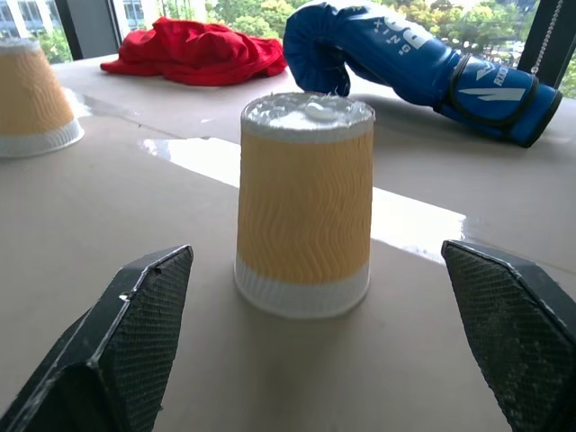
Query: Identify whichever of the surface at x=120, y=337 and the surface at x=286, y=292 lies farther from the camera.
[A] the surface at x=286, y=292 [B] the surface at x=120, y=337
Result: [A]
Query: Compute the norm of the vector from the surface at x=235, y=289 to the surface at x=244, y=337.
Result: 2.9 cm
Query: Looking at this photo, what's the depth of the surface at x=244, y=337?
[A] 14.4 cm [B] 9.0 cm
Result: [A]
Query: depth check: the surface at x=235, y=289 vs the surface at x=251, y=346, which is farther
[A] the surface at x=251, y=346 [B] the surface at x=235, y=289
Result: [B]
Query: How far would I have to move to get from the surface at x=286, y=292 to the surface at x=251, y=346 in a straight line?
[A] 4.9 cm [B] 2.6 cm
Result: [B]
